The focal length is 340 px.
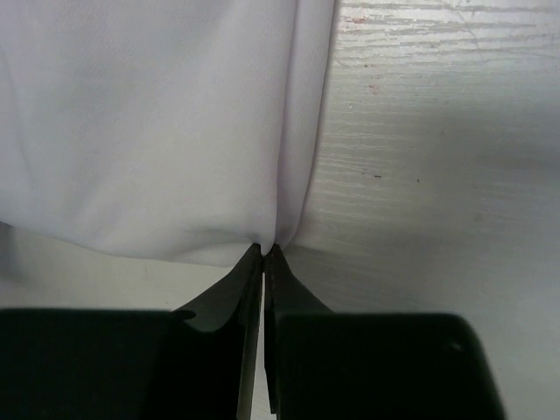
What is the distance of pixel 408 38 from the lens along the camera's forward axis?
107 millimetres

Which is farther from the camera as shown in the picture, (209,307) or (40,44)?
(40,44)

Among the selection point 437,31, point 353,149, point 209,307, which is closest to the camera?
point 209,307

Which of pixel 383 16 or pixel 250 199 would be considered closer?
pixel 383 16

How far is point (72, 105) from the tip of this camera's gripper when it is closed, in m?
0.109

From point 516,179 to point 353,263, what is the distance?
63 millimetres

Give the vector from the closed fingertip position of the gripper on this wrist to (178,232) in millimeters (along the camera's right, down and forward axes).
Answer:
(-38, -9, 1)

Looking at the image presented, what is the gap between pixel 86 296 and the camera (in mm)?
214

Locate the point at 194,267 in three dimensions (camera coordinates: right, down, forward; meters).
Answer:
(-0.043, 0.026, 0.171)

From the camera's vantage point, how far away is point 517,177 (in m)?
0.107

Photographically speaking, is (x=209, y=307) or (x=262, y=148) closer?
(x=209, y=307)

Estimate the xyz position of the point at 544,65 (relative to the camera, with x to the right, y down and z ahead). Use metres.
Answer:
(0.075, -0.043, 0.096)

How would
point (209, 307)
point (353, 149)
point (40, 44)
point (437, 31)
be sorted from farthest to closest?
point (40, 44) → point (353, 149) → point (437, 31) → point (209, 307)

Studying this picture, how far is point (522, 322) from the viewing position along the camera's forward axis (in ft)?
0.396

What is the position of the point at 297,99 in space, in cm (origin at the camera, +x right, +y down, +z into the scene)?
(0.6, -4.1, 12.2)

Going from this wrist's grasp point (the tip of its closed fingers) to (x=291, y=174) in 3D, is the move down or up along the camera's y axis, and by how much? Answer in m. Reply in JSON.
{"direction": "up", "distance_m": 0.032}

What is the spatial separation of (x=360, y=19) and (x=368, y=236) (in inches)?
2.97

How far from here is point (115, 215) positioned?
157 millimetres

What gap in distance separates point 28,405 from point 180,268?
150 millimetres

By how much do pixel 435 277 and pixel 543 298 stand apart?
0.113 ft

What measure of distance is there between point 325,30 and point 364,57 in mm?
16

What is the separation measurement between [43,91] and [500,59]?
0.594 feet

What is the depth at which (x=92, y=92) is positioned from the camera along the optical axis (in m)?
0.147

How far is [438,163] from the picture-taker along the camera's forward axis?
11.5 centimetres

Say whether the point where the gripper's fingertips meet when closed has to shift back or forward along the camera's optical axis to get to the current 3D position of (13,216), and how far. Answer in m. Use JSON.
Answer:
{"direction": "forward", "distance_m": 0.028}

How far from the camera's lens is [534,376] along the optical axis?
0.125 metres

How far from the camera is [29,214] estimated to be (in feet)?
0.564
